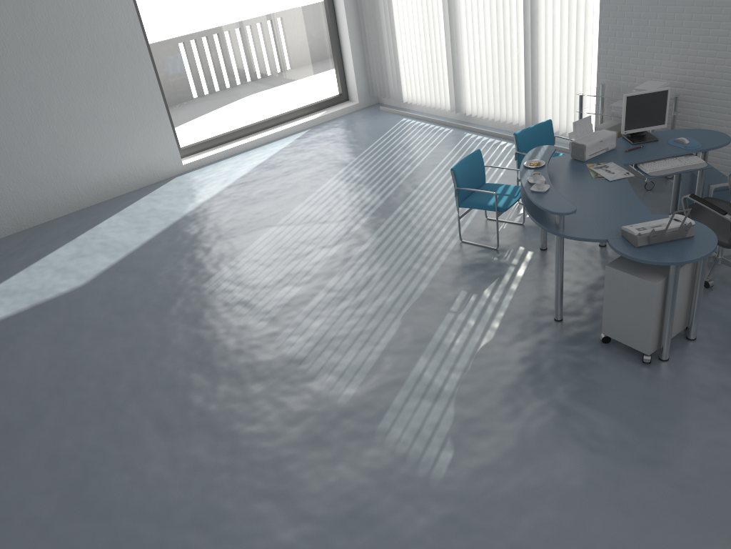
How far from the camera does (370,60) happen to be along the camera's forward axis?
961cm

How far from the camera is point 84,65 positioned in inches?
293

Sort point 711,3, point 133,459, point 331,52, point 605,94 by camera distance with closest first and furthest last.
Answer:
point 133,459, point 711,3, point 605,94, point 331,52

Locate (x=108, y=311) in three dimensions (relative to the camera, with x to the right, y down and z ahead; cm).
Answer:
(-229, 33, 564)

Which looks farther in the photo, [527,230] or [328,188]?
[328,188]

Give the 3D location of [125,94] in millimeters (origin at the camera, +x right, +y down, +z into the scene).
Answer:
(-2958, -2217, 7818)

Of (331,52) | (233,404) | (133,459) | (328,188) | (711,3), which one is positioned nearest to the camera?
(133,459)

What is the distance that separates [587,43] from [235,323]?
4626 millimetres

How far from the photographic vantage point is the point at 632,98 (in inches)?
199

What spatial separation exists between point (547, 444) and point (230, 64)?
23.4 ft

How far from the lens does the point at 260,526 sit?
3410 mm

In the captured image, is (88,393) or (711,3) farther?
(711,3)

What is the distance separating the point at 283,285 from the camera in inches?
220

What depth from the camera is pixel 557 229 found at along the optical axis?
4.19 m

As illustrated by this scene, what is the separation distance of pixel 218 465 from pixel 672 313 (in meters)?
2.91

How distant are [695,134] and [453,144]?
3.28m

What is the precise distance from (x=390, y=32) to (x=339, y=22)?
92 cm

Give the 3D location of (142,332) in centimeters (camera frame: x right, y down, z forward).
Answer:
(-186, 48, 526)

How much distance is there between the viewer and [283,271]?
5800 mm

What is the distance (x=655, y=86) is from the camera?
19.1ft

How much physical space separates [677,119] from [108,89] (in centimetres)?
635

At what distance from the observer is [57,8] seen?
708cm

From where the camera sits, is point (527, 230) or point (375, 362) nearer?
point (375, 362)
